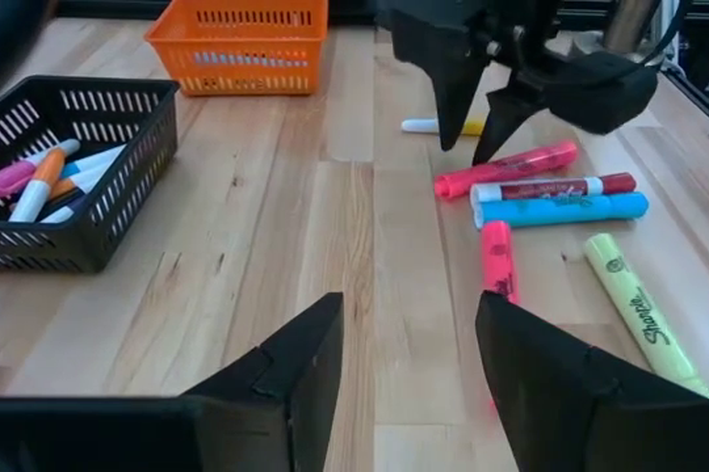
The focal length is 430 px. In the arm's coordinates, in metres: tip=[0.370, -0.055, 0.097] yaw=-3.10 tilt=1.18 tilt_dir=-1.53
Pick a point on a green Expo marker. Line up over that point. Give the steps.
Green Expo marker: at (644, 319)
Going straight down, the gripper lands at: (402, 467)
Gap right in the picture: about 0.129 m
Gap up in the picture: about 0.067 m
Picture right, in the arm's axes = (cos(yaw), sin(yaw)) = (cos(-3.10), sin(-3.10)) = (-0.999, -0.042)
Picture up, in the arm's axes = (-sin(yaw), cos(yaw)) = (0.042, -0.999)
Move = gap right * picture right + gap up * picture up = 0.129 * (-0.999, -0.042) + 0.067 * (0.042, -0.999) = (-0.126, -0.072) m
Goal = tip + move = (0.370, -0.055) + (-0.126, -0.072) = (0.244, -0.127) m
Length of the move = sqrt((-0.126)^2 + (-0.072)^2) = 0.145 m
Lined up already (within 0.02 m)? 0.145 >= 0.02, so no
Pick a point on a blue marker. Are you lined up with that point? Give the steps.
Blue marker: at (536, 211)
Going straight down, the gripper lands at: (402, 467)
Gap right in the picture: about 0.094 m
Gap up in the picture: about 0.149 m
Picture right, in the arm's axes = (cos(yaw), sin(yaw)) = (cos(-3.10), sin(-3.10)) = (-0.999, -0.042)
Picture up, in the arm's axes = (-sin(yaw), cos(yaw)) = (0.042, -0.999)
Move = gap right * picture right + gap up * picture up = 0.094 * (-0.999, -0.042) + 0.149 * (0.042, -0.999) = (-0.088, -0.153) m
Goal = tip + move = (0.370, -0.055) + (-0.088, -0.153) = (0.282, -0.208) m
Length of the move = sqrt((-0.088)^2 + (-0.153)^2) = 0.177 m
Lined up (within 0.02 m)? 0.177 >= 0.02, so no
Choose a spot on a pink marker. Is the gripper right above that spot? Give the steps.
Pink marker: at (545, 159)
Going straight down, the gripper lands at: (402, 467)
Gap right in the picture: about 0.117 m
Gap up in the picture: about 0.208 m
Picture right, in the arm's axes = (cos(yaw), sin(yaw)) = (cos(-3.10), sin(-3.10)) = (-0.999, -0.042)
Picture up, in the arm's axes = (-sin(yaw), cos(yaw)) = (0.042, -0.999)
Move = gap right * picture right + gap up * picture up = 0.117 * (-0.999, -0.042) + 0.208 * (0.042, -0.999) = (-0.108, -0.213) m
Goal = tip + move = (0.370, -0.055) + (-0.108, -0.213) = (0.262, -0.268) m
Length of the move = sqrt((-0.108)^2 + (-0.213)^2) = 0.239 m
Lined up (within 0.02 m)? 0.239 >= 0.02, so no
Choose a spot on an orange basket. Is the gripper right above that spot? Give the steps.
Orange basket: at (238, 46)
Going straight down, the gripper lands at: (402, 467)
Gap right in the picture: about -0.126 m
Gap up in the picture: about 0.310 m
Picture right, in the arm's axes = (cos(yaw), sin(yaw)) = (cos(-3.10), sin(-3.10)) = (-0.999, -0.042)
Picture up, in the arm's axes = (-sin(yaw), cos(yaw)) = (0.042, -0.999)
Move = gap right * picture right + gap up * picture up = -0.126 * (-0.999, -0.042) + 0.310 * (0.042, -0.999) = (0.139, -0.304) m
Goal = tip + move = (0.370, -0.055) + (0.139, -0.304) = (0.509, -0.359) m
Length of the move = sqrt(0.139^2 + (-0.304)^2) = 0.334 m
Lined up (within 0.02 m)? 0.334 >= 0.02, so no
